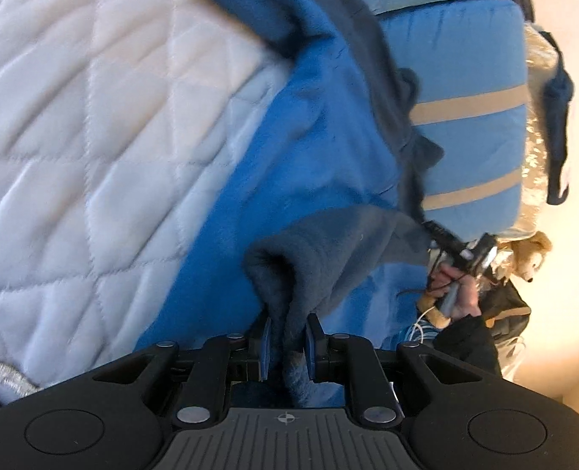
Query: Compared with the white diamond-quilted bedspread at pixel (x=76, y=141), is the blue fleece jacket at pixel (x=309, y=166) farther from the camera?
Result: yes
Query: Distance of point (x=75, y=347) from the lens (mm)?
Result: 90 mm
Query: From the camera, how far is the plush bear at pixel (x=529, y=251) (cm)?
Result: 88.3 cm
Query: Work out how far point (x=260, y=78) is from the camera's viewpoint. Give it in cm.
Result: 19.0 cm
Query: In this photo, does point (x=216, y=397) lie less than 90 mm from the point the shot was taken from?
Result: yes
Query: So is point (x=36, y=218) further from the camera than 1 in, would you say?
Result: yes
